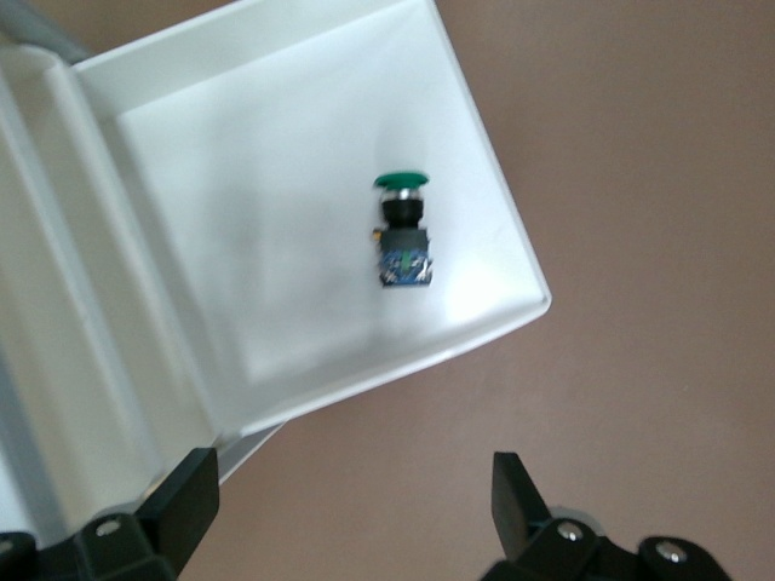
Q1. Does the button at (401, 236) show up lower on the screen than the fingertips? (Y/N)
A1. N

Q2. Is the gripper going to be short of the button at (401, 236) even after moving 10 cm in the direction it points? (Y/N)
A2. Y

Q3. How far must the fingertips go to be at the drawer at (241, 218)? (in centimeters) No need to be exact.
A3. around 24 cm

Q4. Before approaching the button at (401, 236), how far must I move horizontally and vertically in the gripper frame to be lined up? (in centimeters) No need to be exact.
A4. 2 cm to the right; 8 cm up

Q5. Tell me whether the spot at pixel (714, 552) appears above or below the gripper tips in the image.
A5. below

